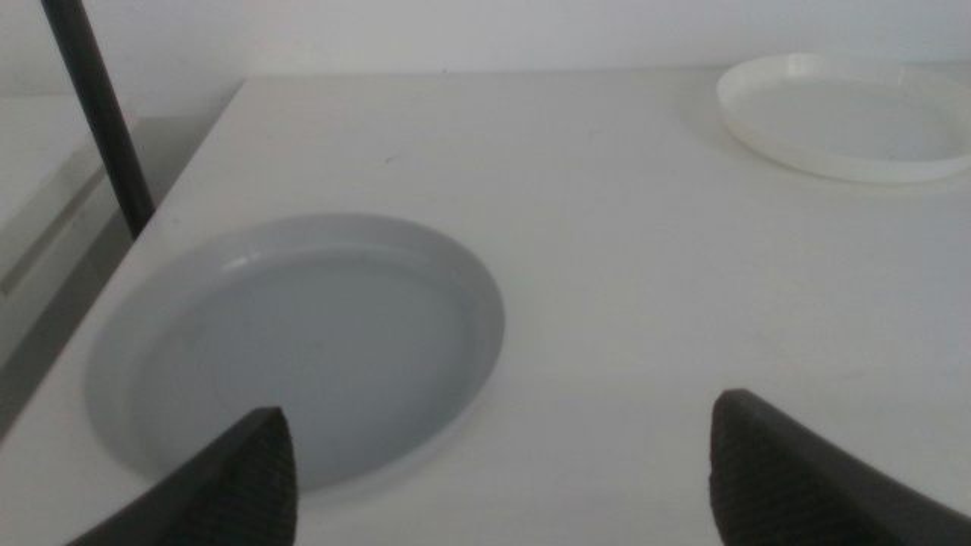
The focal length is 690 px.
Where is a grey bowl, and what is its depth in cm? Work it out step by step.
Pixel: (296, 348)
Opposite edges: (89, 415), (499, 295)
Size in the image = sqrt((499 - 89)^2 + (415 - 295)^2) = 427 px
Physical size: about 19.2 cm
Depth = focal length * physical size / size in the image = 690 * 19.2 / 427 = 31.0 cm
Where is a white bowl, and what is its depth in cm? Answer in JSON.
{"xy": [850, 112], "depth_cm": 53.6}
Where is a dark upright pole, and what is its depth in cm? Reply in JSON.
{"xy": [99, 112], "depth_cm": 39.0}
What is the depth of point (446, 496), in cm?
26.3
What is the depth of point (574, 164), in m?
0.48
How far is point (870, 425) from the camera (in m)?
0.29
